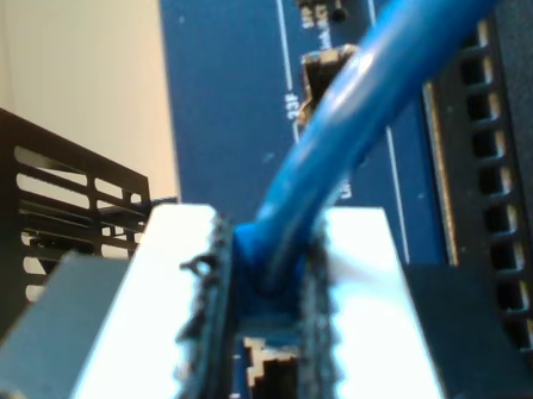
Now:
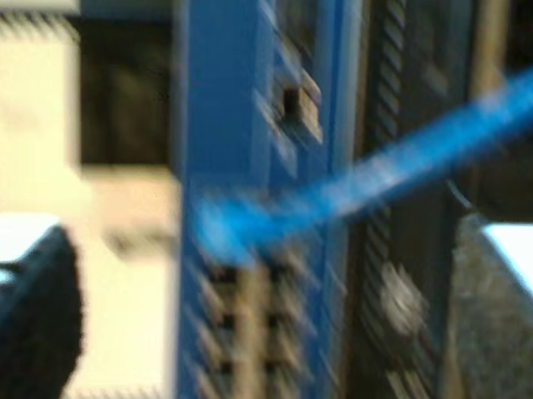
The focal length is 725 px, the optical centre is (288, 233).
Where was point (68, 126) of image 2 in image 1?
hidden
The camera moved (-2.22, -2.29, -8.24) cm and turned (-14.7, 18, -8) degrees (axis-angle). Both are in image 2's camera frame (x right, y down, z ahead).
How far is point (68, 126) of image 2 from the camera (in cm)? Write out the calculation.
Same point in image 1: hidden, so can't triangulate
Estimated depth ≈ 257.9 cm
